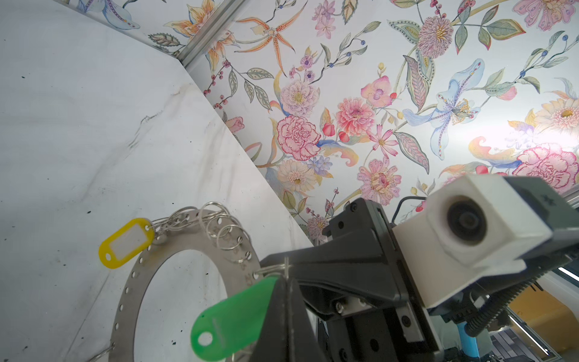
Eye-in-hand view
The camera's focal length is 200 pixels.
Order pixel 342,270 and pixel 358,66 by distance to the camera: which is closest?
pixel 342,270
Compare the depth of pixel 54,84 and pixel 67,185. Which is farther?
pixel 54,84
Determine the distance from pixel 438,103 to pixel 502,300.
59.5 cm
